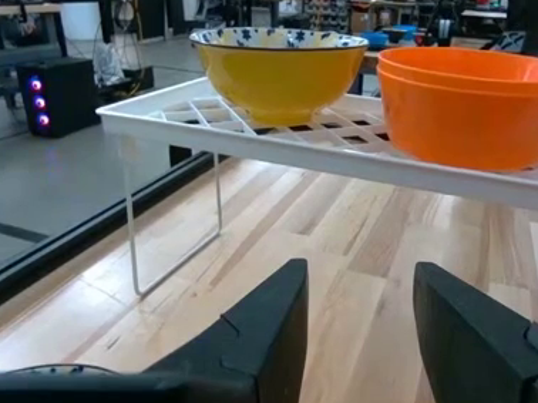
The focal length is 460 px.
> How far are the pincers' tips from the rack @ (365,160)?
About 0.151 m from the rack.
